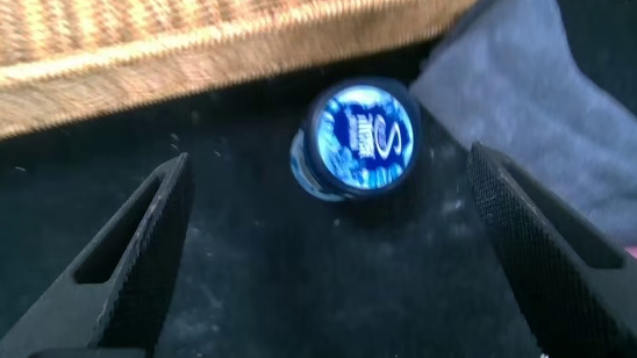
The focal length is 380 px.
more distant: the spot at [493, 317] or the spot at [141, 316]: the spot at [493, 317]
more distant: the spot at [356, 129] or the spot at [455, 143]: the spot at [455, 143]
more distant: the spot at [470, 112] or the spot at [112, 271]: the spot at [470, 112]
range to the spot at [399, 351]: 22.8 cm
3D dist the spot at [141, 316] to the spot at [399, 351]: 18.8 cm
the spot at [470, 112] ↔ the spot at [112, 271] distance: 20.4 cm
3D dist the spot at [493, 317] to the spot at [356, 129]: 16.6 cm
